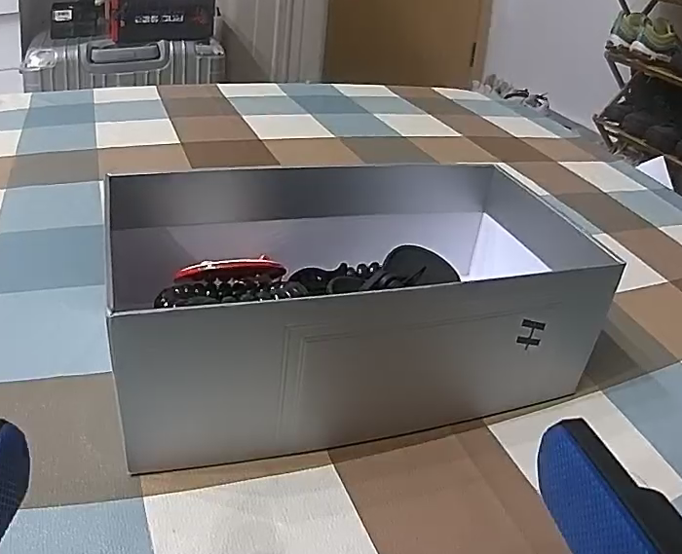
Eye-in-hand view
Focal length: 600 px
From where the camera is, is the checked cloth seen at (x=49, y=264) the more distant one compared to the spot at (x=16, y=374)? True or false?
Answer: True
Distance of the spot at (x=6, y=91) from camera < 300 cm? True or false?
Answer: True
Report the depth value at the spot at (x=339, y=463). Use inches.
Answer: 7.9
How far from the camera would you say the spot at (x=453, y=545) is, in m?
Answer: 0.175
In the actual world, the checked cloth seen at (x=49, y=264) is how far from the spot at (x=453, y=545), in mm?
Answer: 229
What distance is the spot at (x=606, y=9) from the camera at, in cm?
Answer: 178.2
